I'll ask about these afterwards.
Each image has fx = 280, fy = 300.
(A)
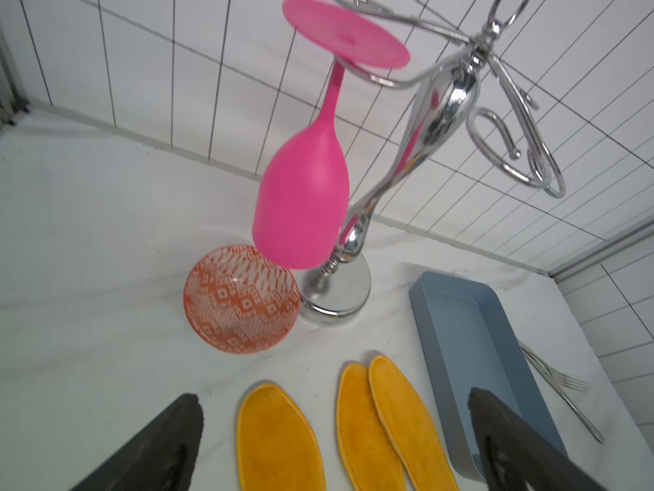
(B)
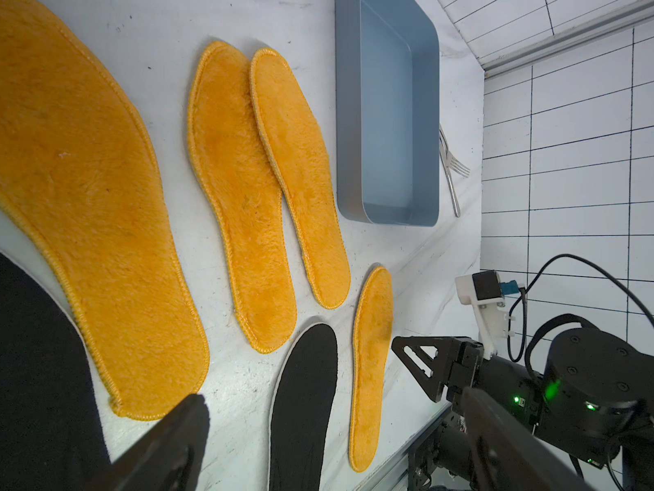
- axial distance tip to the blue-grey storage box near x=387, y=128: 13.9 inches.
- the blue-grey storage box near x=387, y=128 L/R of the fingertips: Right.
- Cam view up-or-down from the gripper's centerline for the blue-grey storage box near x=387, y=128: Up.
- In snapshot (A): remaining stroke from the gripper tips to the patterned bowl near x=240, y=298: 7.8 inches.
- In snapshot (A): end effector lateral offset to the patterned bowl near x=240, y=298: 3.9 inches to the left.
